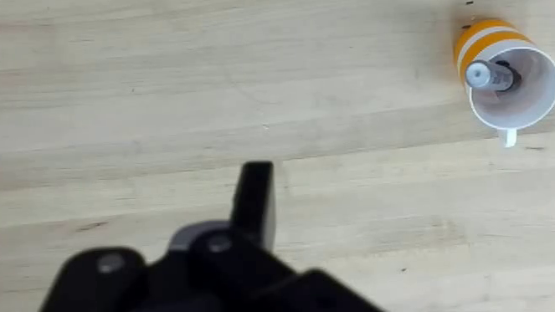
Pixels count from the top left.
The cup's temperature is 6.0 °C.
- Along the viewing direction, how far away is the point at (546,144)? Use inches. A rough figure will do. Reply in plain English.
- It's 23 inches away.
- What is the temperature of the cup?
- The cup's temperature is 6.0 °C.
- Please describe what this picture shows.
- A dark gripper is seen over a pale wooden surface, with an orange and white cup at the upper right that has a marker-like object in it.
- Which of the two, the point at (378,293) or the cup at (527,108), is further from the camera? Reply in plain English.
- Farther: the point at (378,293)
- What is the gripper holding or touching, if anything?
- Nothing that can be seen
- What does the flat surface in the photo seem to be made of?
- Light-coloured wood
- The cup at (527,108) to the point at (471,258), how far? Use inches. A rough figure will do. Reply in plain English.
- Approximately 9 inches.
